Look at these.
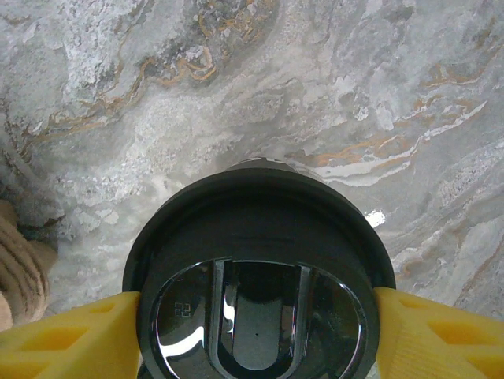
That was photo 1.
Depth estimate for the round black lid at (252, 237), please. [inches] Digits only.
3.0

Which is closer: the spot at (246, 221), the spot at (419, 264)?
spot at (246, 221)

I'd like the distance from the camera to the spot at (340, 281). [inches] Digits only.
3.1

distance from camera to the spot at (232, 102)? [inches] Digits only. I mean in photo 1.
7.8

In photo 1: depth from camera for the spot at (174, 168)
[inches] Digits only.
8.3

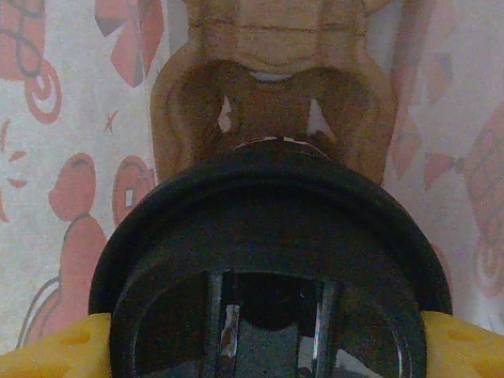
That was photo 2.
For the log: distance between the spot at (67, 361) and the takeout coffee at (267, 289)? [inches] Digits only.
1.5

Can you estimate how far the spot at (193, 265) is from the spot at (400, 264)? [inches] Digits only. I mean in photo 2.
1.8

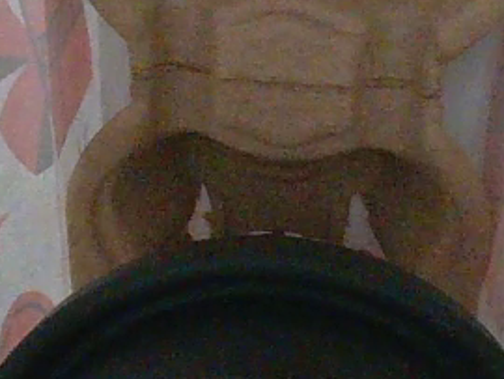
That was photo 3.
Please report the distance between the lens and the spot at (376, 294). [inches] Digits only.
3.3

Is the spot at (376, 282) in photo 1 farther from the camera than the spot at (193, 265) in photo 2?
Yep.

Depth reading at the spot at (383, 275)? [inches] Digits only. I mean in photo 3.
3.4

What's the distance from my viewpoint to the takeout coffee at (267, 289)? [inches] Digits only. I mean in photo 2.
3.2

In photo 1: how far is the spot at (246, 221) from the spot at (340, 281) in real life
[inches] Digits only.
1.1

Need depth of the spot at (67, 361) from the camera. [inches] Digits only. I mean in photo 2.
2.9

